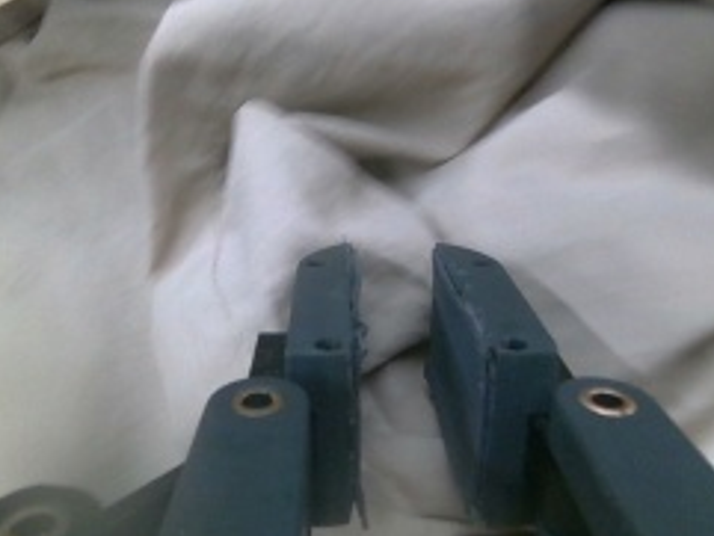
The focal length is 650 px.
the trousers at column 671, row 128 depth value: 12.3cm
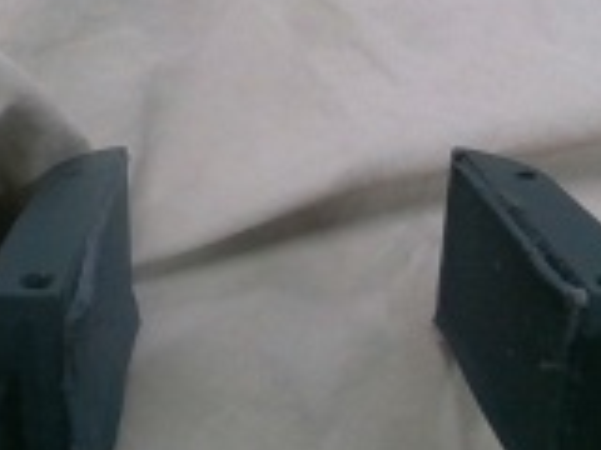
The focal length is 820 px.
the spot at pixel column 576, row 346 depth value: 7.5cm
